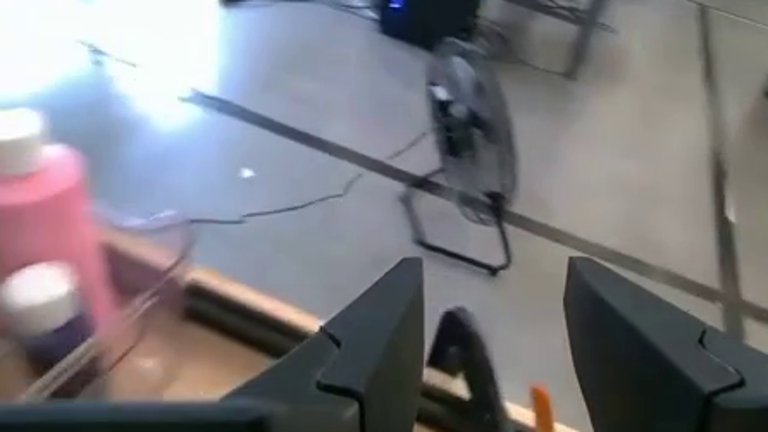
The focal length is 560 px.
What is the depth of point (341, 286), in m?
1.520
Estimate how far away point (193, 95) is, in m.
2.093
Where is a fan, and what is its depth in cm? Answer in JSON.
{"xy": [470, 121], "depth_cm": 156.3}
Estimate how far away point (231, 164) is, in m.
1.831
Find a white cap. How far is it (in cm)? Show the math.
Position in the image: (38, 295)
Opposite edges: (26, 269), (55, 327)
Apparent size = sqrt((55 - 26)^2 + (327 - 269)^2) = 65 px
Physical size: about 3.2 cm
Distance from the camera = focal length * physical size / apparent size = 560 * 3.2 / 65 = 27.6 cm
